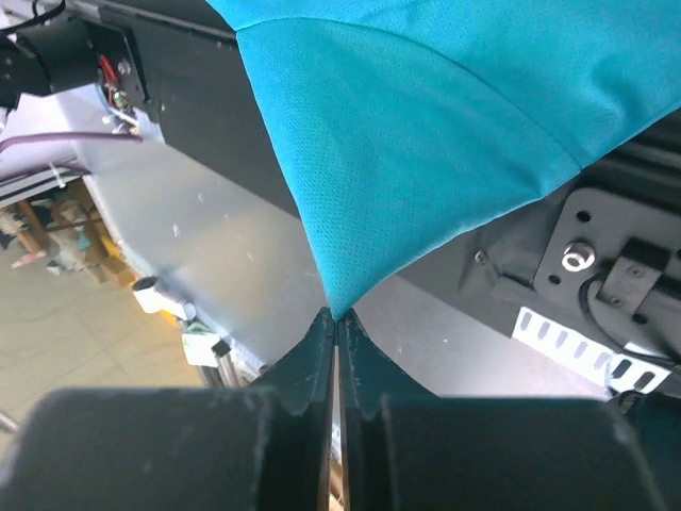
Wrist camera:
Prompt: How much distance separates the camera from the black base plate at (638,203) (cm)? A rough figure will do.
Response: 18 cm

Prompt: Calculate the distance from the surface at (549,335) to the black base plate at (638,203). (Unit: cm) A rough figure will do.
Response: 10 cm

Prompt: Give me the depth of the surface at (214,441). (Unit: cm) A rough figure will do.
Response: 3 cm

Prompt: So how far away from us is the surface at (378,93) in this picture (cm)? A rough figure will do.
Response: 17 cm

Prompt: how far away is the surface at (549,335) from the camera in this shot
(Unit: cm) A rough figure will do.
Response: 25 cm

Prompt: So how far away from us is the surface at (380,133) in this picture (cm)? A rough figure will do.
Response: 16 cm

